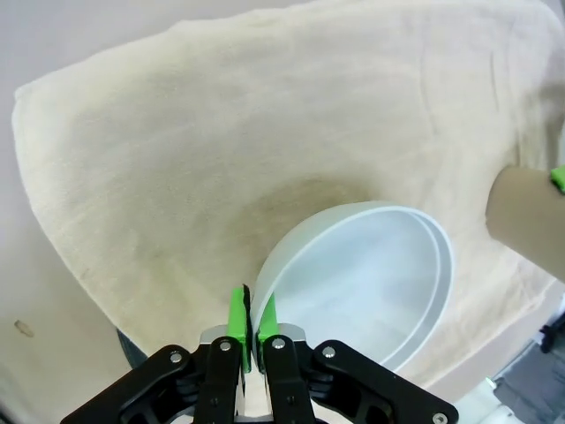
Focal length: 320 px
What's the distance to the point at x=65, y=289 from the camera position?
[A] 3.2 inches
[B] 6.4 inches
B
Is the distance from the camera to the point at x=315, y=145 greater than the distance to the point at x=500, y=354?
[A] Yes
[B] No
B
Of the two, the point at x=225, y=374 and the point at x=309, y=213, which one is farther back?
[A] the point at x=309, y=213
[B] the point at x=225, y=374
A
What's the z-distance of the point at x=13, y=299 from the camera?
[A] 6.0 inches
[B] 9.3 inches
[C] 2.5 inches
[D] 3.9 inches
A
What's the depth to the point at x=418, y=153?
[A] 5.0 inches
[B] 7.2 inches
B
